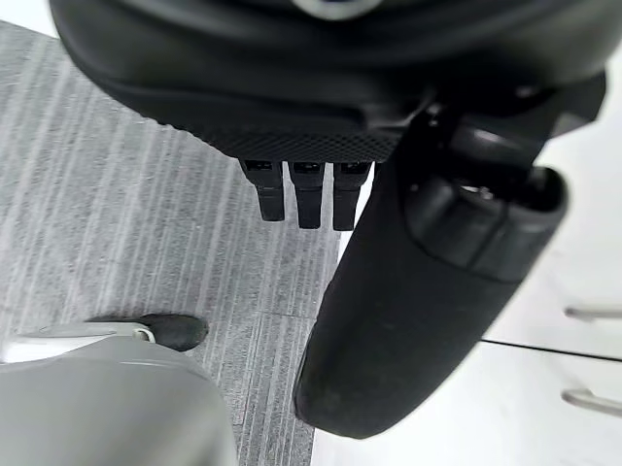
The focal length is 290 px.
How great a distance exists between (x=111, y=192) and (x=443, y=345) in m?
0.636

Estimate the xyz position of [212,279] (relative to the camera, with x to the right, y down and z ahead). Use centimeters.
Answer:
(-22.2, 6.5, 57.3)

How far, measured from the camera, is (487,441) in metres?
0.281

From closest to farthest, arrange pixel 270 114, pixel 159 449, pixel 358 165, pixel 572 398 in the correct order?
pixel 270 114 < pixel 358 165 < pixel 159 449 < pixel 572 398

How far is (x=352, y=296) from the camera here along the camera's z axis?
0.179 ft

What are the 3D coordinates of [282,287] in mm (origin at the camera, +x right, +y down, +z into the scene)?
(-91, 90, 624)

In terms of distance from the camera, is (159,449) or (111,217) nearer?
(159,449)

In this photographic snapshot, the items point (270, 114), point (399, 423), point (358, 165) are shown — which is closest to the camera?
point (270, 114)

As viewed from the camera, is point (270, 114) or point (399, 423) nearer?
point (270, 114)

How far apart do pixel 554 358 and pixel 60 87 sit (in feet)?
2.709

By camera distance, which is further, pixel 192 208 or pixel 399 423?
pixel 192 208

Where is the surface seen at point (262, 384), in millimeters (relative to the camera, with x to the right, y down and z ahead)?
(-124, 279, 582)

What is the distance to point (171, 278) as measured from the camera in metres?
0.544

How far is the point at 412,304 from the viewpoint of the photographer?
50mm

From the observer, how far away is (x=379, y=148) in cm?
7.5

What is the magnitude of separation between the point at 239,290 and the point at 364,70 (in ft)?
1.929

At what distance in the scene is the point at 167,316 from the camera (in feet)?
1.723

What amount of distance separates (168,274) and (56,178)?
24.7 cm

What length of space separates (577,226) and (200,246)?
565 millimetres

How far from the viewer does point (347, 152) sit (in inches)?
3.17

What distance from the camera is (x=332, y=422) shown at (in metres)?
0.072

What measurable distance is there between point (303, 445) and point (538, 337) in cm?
52.9

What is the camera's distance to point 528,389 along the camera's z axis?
258 mm
